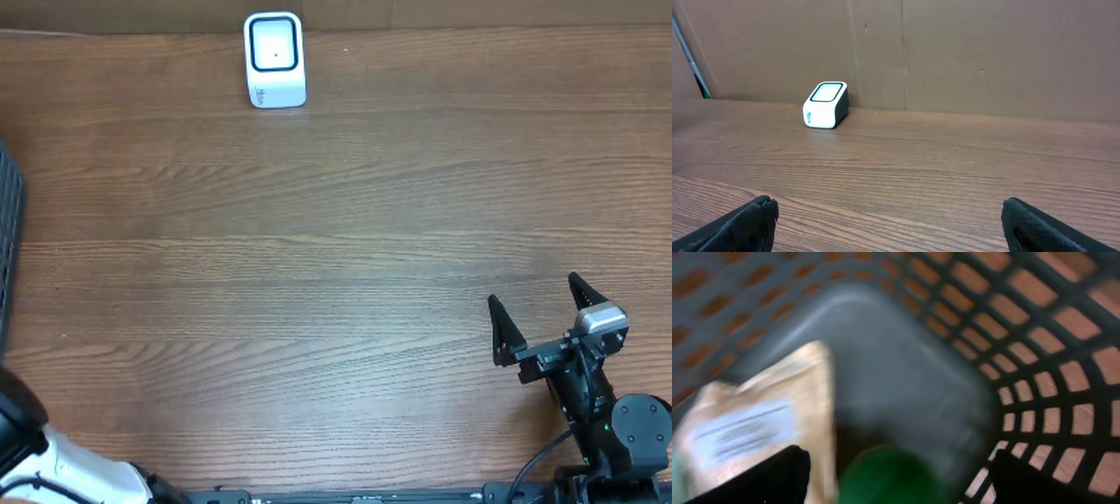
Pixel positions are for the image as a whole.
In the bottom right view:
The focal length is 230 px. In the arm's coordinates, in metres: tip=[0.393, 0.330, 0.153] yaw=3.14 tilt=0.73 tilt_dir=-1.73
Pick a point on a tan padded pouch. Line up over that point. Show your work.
Tan padded pouch: at (804, 385)
Where the gripper would land: (877, 447)
Gap right in the image ≈ -0.063 m
Gap up in the image ≈ 0.050 m
Image right, in the arm's axes = (cos(yaw), sin(yaw)) = (cos(3.14), sin(3.14)) = (-1.000, 0.002)
Image up, in the arm's axes = (-sin(yaw), cos(yaw)) = (-0.002, -1.000)
Move = gap right · image right + gap up · image up = -0.063 · (-1.000, 0.002) + 0.050 · (-0.002, -1.000) = (0.063, -0.050) m
Goal = tip + move = (0.393, 0.330) + (0.063, -0.050) = (0.456, 0.280) m
Length of the move = √(0.063² + (-0.050)²) = 0.080 m
Lined up already (within 0.02 m)? 0.080 ≥ 0.02, so no
